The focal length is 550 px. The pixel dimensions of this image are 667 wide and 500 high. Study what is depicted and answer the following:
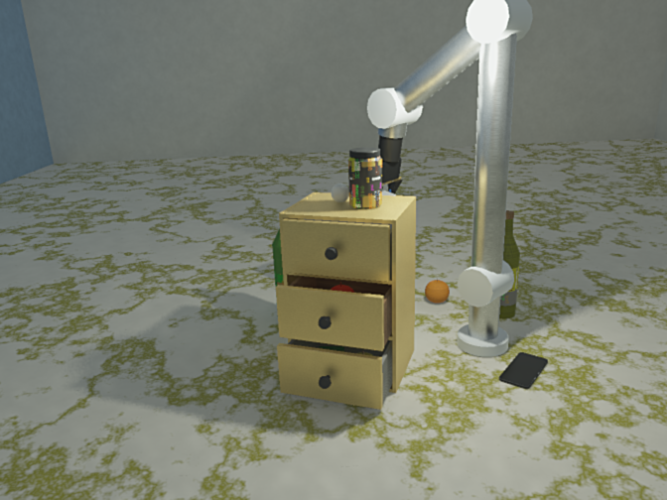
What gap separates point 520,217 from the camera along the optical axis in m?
2.51

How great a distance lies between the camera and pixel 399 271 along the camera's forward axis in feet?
3.79

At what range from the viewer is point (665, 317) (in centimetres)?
151.1

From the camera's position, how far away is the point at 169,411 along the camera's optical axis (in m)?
1.19

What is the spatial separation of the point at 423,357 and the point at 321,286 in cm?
30.9

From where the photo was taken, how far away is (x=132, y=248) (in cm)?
229.0

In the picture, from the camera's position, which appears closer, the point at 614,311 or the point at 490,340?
the point at 490,340

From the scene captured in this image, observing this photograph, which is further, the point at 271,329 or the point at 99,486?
the point at 271,329

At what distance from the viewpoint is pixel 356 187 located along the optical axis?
1164 millimetres

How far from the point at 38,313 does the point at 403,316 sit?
1.17 meters

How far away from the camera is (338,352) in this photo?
114.2cm

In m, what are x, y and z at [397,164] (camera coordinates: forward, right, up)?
(1.479, 0.173, 0.231)

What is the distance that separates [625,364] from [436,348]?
44.2 centimetres

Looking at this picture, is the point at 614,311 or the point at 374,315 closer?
the point at 374,315

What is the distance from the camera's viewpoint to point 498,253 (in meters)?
1.29

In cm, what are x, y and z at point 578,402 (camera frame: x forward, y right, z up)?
(116.0, 51.9, -32.3)

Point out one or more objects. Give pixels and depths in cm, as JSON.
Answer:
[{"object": "jar", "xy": [365, 178], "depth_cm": 115.1}, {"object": "phone", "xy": [523, 370], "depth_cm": 127.1}, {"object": "ball", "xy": [339, 192], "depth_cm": 122.0}]

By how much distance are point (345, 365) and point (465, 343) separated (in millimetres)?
376
